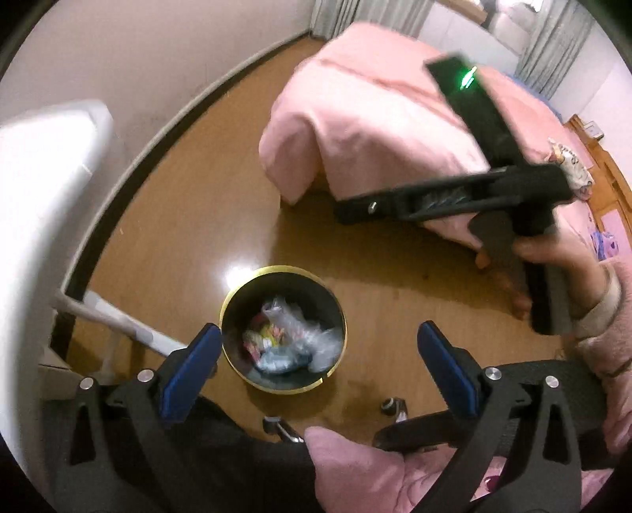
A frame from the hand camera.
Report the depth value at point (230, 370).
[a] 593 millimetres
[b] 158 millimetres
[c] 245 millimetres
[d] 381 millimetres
[a]
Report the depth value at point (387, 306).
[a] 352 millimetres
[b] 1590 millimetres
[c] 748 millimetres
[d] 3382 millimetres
[c]
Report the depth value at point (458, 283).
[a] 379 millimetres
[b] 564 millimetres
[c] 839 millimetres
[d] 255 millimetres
[c]
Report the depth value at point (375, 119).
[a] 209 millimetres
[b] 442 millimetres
[b]
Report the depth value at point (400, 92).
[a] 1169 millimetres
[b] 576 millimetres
[b]
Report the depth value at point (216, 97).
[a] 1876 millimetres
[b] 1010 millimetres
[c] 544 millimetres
[b]
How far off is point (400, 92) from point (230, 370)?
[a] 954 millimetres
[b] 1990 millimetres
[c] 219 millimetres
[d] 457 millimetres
[a]
